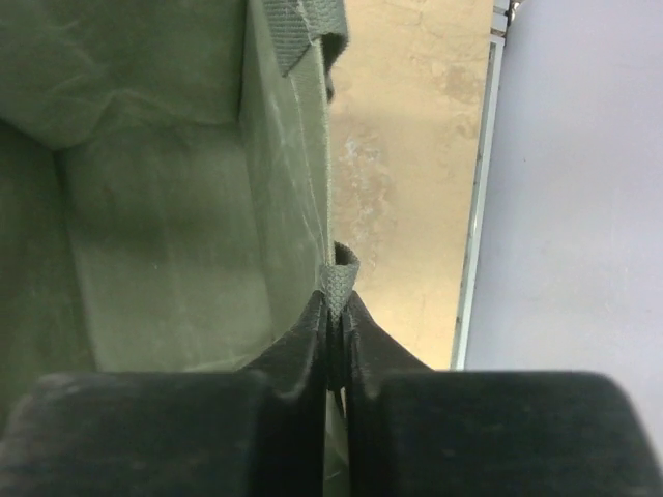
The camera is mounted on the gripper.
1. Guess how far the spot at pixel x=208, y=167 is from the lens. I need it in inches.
Estimated at 14.2 inches.
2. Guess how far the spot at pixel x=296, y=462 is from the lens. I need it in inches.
Estimated at 2.2 inches.
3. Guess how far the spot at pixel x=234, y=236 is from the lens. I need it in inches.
Estimated at 14.4 inches.
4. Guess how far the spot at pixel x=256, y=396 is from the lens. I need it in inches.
Estimated at 1.3 inches.
